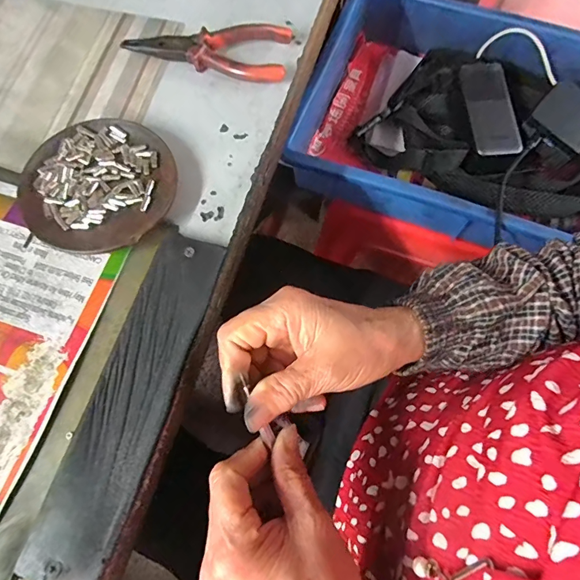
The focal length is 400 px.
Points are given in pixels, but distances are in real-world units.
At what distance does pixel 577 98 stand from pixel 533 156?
0.267 ft

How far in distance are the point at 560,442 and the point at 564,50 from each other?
527 mm

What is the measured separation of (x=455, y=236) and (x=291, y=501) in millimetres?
372

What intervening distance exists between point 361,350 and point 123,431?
0.521ft

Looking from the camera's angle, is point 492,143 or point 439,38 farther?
point 439,38

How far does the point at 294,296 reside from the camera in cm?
22.9

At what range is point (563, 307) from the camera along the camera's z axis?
28.0cm

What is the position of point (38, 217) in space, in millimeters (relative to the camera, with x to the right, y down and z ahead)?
(-184, -53, 295)

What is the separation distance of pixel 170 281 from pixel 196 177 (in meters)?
0.095

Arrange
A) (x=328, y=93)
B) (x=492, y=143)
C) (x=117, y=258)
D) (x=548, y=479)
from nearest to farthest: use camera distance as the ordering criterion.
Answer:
(x=548, y=479) < (x=117, y=258) < (x=492, y=143) < (x=328, y=93)

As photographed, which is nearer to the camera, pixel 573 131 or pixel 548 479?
pixel 548 479

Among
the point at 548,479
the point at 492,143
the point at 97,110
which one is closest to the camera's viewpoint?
the point at 548,479

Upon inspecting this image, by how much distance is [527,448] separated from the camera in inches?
7.98

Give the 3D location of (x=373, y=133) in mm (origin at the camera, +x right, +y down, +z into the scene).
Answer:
(111, -207, 535)

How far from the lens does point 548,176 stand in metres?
0.485

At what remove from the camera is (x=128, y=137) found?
32.3 cm

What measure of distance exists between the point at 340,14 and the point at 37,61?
1.147 ft

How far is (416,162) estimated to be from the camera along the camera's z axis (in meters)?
0.484

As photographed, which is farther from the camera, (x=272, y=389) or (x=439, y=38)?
(x=439, y=38)

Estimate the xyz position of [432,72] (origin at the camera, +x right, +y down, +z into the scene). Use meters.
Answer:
(0.193, -0.292, 0.546)

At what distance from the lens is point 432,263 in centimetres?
53.8

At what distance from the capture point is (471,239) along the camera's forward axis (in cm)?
46.9

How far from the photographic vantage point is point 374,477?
30.5 centimetres
